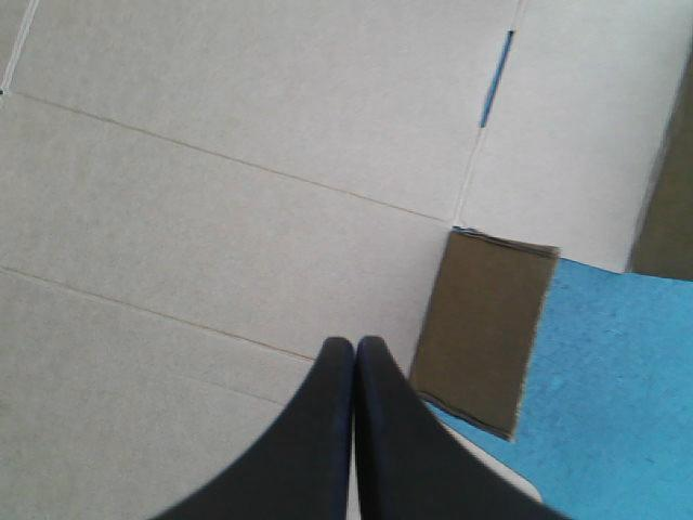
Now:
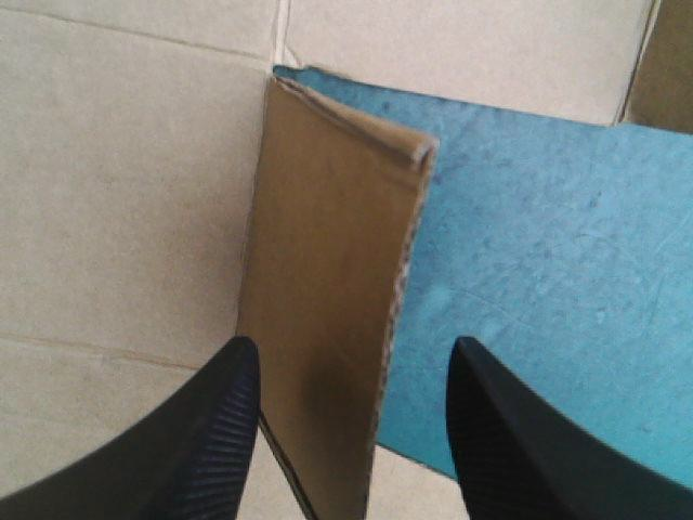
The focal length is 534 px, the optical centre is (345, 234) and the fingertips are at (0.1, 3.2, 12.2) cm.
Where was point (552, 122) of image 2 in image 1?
[591, 269]
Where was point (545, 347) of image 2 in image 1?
[588, 397]
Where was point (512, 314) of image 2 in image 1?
[569, 374]
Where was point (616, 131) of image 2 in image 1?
[625, 276]
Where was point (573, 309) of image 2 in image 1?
[604, 374]
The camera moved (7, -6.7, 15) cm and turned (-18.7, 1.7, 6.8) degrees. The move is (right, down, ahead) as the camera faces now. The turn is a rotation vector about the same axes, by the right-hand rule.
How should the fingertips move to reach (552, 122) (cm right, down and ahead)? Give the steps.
In image 1: (591, 269)
Lens distortion: small
Corrected for the turn = (591, 269) rotated by (18.7, -1.7, -6.8) degrees = (574, 63)
Shift in y = 63 - 122 = -59 px
Pixels from centre = 63 - 234 = -171 px
Depth = (focal length · move down - pixels from centre · move ahead) / shift = (534 · (-6.7) - (-171) · 15) / (-59) = (-3577.8 - (-2565)) / (-59) = -1012.8 / (-59) = 17.2 cm
Right of the camera = (x - centre x) · depth / focal length = (552 - 345) · 17.2 / 534 = 6.7 cm
Down from the camera = (y - centre y) · depth / focal length = (122 - 234) · 17.2 / 534 = -3.6 cm
From the fingertips = (right, down, depth) - fingertips = (6.7, -3.6, 17.2) - (0.1, 3.2, 12.2) = (6.6, -6.8, 5.0) cm
Between the fingers? no
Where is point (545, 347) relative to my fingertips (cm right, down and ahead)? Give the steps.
In image 1: (588, 397)
Lens distortion: small
Corrected for the turn = (588, 397) rotated by (18.7, -1.7, -6.8) degrees = (568, 190)
Shift in y = 190 - 347 = -157 px
Pixels from centre = 190 - 234 = -44 px
Depth = (focal length · move down - pixels from centre · move ahead) / shift = (534 · (-6.7) - (-44) · 15) / (-157) = (-3577.8 - (-660)) / (-157) = -2917.8 / (-157) = 18.6 cm
Right of the camera = (x - centre x) · depth / focal length = (545 - 345) · 18.6 / 534 = 7.0 cm
Down from the camera = (y - centre y) · depth / focal length = (347 - 234) · 18.6 / 534 = 3.9 cm
From the fingertips = (right, down, depth) - fingertips = (7.0, 3.9, 18.6) - (0.1, 3.2, 12.2) = (6.9, 0.7, 6.4) cm
Between the fingers? no
